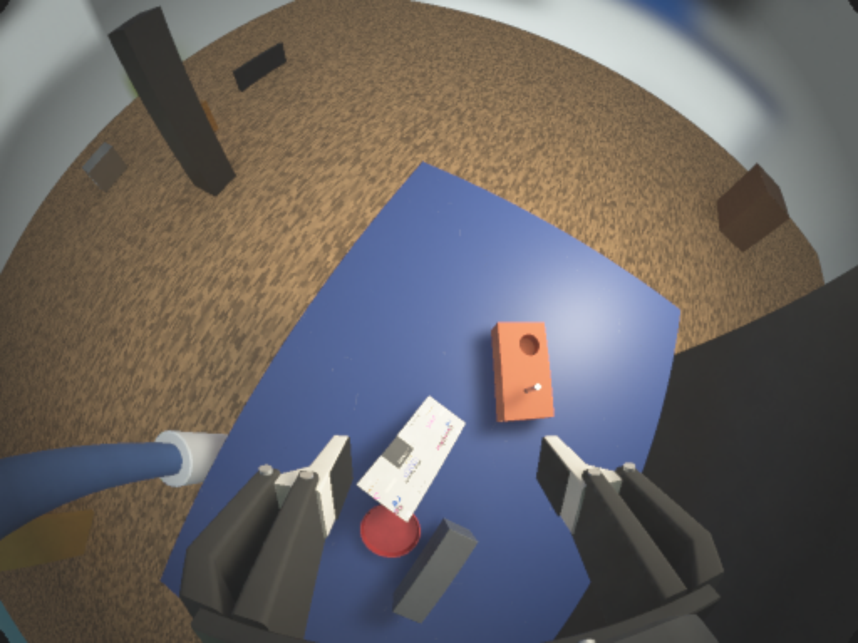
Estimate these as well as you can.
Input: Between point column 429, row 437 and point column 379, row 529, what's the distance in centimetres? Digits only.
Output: 15.6
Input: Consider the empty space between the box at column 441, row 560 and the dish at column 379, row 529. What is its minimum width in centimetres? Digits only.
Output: 1.5
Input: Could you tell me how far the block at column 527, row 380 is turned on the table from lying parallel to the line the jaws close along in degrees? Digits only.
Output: 88
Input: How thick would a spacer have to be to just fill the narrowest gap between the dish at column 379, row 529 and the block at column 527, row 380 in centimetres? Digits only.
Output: 17.6
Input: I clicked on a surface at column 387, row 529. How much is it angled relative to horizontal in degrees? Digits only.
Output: 0
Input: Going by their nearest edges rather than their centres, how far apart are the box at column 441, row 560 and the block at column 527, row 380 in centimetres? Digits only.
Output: 15.8
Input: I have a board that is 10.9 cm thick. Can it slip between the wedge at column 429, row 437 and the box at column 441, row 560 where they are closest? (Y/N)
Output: N
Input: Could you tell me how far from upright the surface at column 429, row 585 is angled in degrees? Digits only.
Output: 90
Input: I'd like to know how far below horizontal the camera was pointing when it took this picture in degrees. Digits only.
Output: 70
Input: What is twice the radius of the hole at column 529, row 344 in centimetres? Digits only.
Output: 3.2
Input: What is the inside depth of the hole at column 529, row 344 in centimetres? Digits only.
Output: 2.0
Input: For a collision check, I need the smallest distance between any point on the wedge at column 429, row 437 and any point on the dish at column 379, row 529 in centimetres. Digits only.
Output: 0.9
